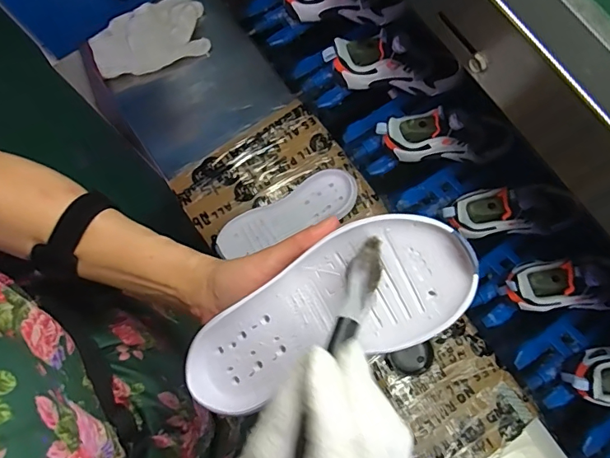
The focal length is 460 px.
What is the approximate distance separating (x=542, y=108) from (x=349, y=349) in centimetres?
56.3

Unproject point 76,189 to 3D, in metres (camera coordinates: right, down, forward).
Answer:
(-0.178, -0.031, 0.359)

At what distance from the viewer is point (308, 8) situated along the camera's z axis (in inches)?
28.86

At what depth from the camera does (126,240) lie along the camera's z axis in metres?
0.353

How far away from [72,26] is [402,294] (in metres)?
0.704

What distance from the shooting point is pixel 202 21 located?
0.752 meters

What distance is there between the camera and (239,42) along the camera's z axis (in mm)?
765

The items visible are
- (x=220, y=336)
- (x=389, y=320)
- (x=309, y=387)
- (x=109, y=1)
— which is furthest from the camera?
(x=109, y=1)

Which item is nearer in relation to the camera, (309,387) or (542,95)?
(309,387)

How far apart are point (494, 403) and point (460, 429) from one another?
0.057m

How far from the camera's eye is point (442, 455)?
1.977 feet

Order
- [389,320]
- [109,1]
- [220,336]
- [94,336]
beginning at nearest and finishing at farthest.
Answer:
[389,320] < [220,336] < [94,336] < [109,1]

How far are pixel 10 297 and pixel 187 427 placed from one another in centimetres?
18.5

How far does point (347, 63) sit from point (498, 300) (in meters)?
0.412

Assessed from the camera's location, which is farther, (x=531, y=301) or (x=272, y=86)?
(x=272, y=86)

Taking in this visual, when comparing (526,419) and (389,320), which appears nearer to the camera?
(389,320)

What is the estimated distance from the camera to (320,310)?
1.043 feet

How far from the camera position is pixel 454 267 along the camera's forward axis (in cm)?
27.7

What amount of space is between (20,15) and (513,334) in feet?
3.158

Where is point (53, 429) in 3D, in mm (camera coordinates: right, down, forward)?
(-121, 97, 222)

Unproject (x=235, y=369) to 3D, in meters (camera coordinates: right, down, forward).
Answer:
(-0.051, 0.102, 0.335)

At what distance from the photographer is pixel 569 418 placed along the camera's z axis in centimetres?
80.8

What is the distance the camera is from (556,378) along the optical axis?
648 mm
